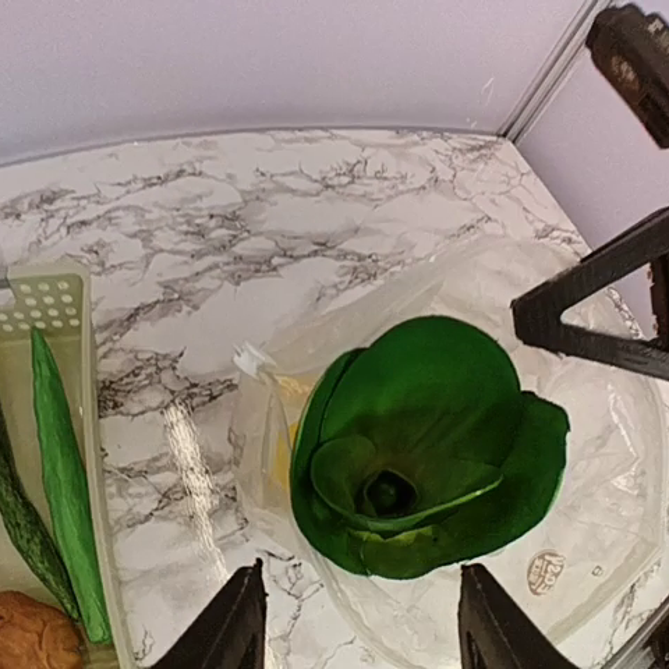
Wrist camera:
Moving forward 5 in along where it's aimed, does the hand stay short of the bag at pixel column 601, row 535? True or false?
True.
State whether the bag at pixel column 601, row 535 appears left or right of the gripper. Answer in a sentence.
In the photo, the bag at pixel column 601, row 535 is found to the right of the gripper.
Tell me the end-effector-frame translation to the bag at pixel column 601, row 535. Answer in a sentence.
In gripper coordinates, the offset from the fingertips to the bag at pixel column 601, row 535 is 9.9 in right, 10.4 in down and 9.1 in forward.
